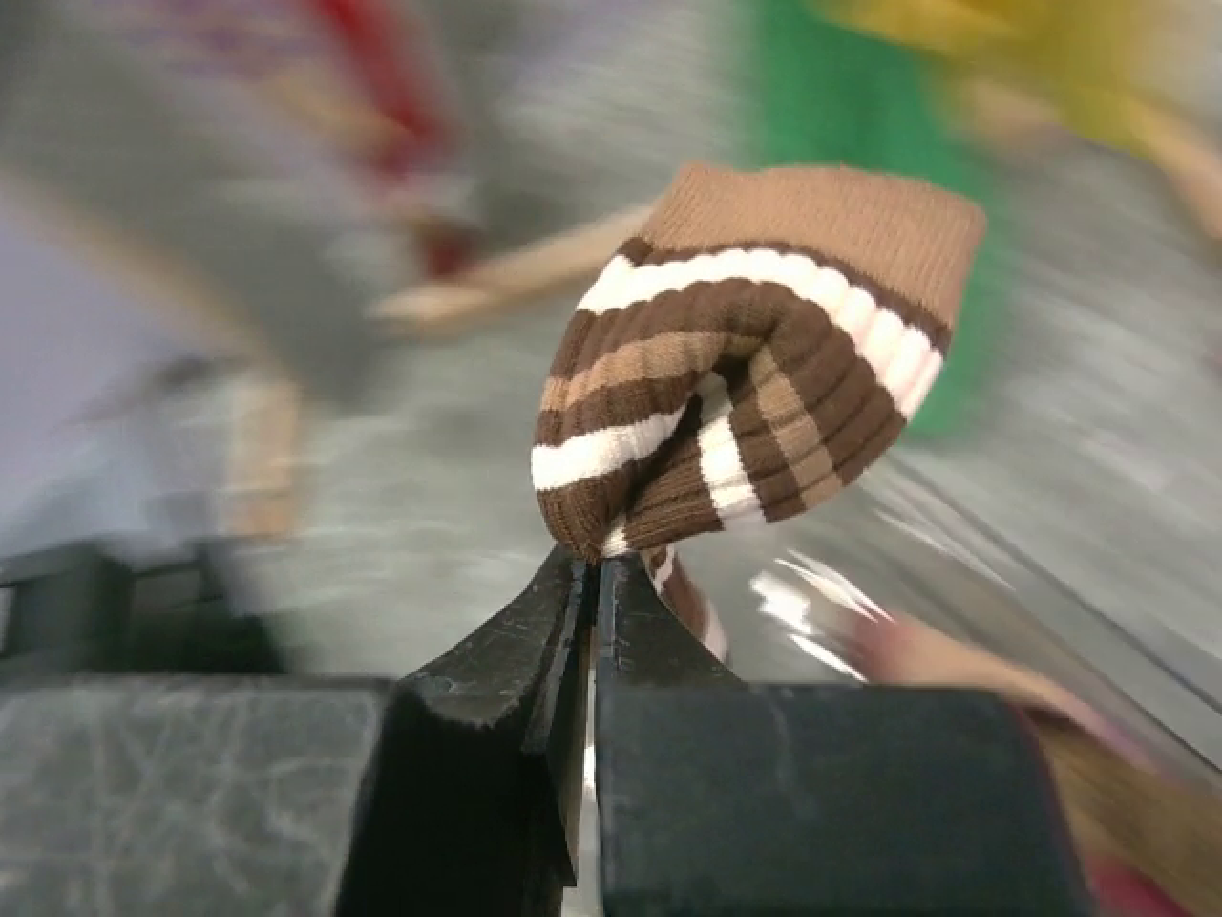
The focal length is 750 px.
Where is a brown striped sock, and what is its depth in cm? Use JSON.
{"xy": [749, 354], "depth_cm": 11.4}
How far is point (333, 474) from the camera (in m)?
0.520
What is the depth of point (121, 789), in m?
0.031
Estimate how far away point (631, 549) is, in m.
0.123
